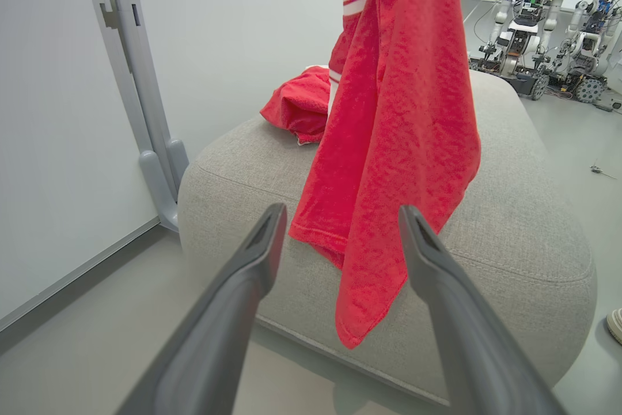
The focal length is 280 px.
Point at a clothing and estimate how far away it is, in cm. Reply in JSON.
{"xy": [395, 159], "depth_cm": 22.4}
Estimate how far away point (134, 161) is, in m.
0.559
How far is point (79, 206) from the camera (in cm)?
48.6
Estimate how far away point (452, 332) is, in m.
0.065
